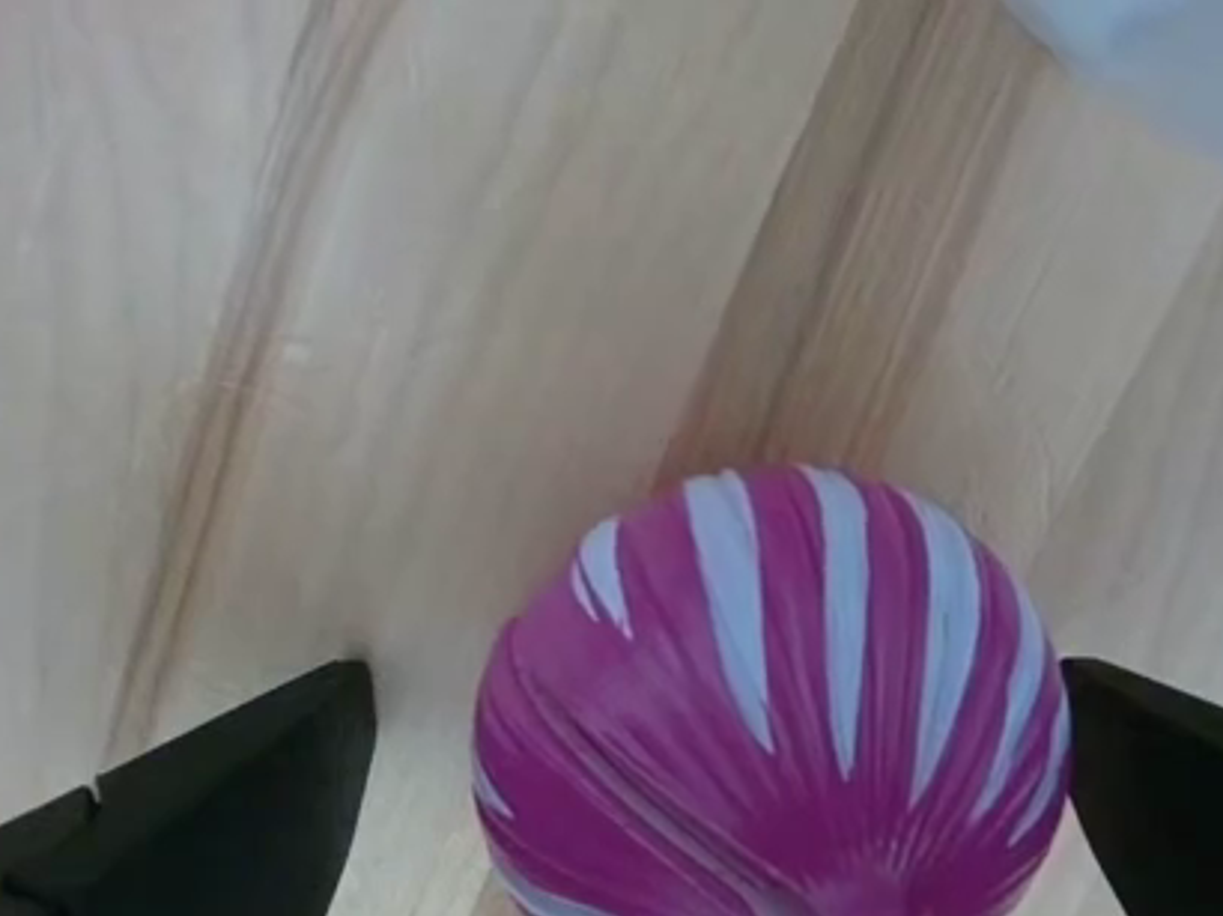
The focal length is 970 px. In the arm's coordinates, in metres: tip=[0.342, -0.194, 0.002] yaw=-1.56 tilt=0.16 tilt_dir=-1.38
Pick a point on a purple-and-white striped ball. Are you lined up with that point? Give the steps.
Purple-and-white striped ball: at (774, 702)
Spot straight below the gripper: (720, 711)
Gap right in the image ≈ -0.003 m
Gap up in the image ≈ 0.016 m
Image right, in the arm's axes = (cos(yaw), sin(yaw)) = (cos(-1.56), sin(-1.56)) = (0.011, -1.000)
Image up, in the arm's axes = (-sin(yaw), cos(yaw)) = (1.000, 0.011)
Move = gap right × image right + gap up × image up = -0.003 × (0.011, -1.000) + 0.016 × (1.000, 0.011) = (0.016, 0.003) m
Goal = tip + move = (0.342, -0.194) + (0.016, 0.003) = (0.358, -0.191) m
Length of the move = √(0.016² + 0.003²) = 0.016 m
Lined up (within 0.02 m)? 0.016 < 0.02, so yes
